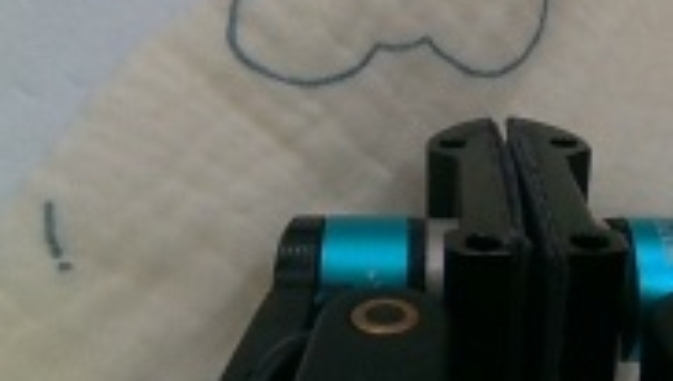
camera to point column 282, row 61 longer than camera to point column 604, row 364? Format: JSON Answer: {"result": true}
From where this photo was taken, how far away is the cloth located at column 416, row 20 in millimeters? Format: JSON Answer: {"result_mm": 110}
Point column 35, row 242 is how far from the camera in millimeters? Format: JSON Answer: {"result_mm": 97}
Estimate how far from the lens point column 253, row 297 is. Use millimeters. Format: JSON Answer: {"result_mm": 99}
From where this photo was taken, how far away is point column 545, row 1 in millimeters? Format: JSON Answer: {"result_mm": 119}
Give me the direct distance from the cloth located at column 416, row 20 to point column 671, row 194. Use millimeters. Format: JSON Answer: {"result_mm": 42}
Distance of point column 671, row 194 from the lens in millimeters? Format: JSON Answer: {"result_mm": 102}
what is distance of point column 567, row 79 to the camera
Use millimeters. Format: JSON Answer: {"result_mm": 115}
